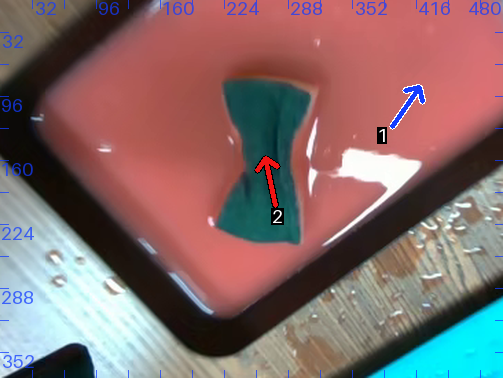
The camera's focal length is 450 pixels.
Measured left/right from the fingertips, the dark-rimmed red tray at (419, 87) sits 6.3 centimeters right.
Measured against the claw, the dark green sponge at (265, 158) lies left.
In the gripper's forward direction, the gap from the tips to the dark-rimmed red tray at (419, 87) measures 19.0 centimeters.
